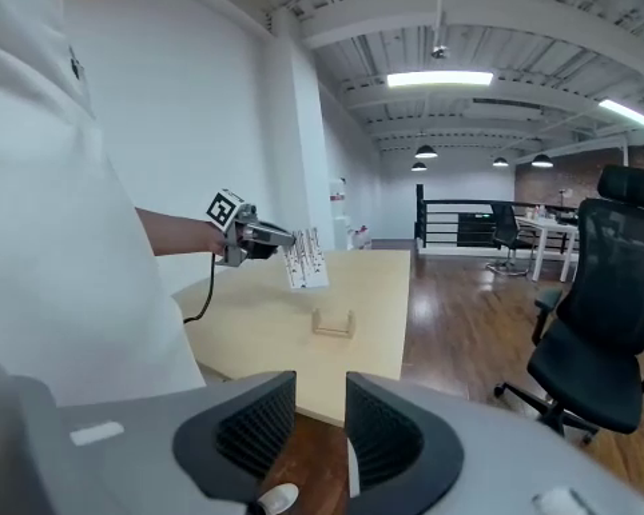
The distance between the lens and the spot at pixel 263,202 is 143.6 cm.
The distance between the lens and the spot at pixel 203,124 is 94.6 cm.
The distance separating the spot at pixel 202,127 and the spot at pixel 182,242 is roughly 97.6 cm.
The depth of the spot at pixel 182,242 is 37.4 cm.
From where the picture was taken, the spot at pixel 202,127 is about 94.3 cm away.
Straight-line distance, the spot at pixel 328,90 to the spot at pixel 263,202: 223.1 cm.
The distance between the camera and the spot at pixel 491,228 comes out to 321.8 cm.
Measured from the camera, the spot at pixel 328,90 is 242.3 cm away.
